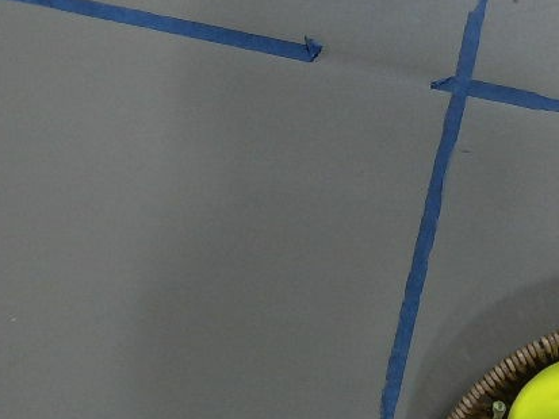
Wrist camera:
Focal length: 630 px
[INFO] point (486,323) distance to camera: 0.357m
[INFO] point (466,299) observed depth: 0.359m
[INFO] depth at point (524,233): 0.354m
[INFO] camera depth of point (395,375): 0.364m
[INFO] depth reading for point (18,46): 0.400m
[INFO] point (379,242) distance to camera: 0.367m
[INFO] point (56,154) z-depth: 0.396m
